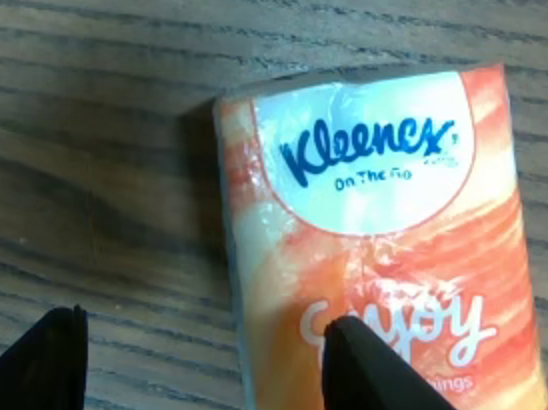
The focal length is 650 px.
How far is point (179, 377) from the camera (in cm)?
13.2
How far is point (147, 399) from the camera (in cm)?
13.1
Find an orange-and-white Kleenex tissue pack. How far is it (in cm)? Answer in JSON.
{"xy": [375, 209], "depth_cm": 10.4}
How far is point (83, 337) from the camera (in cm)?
10.0
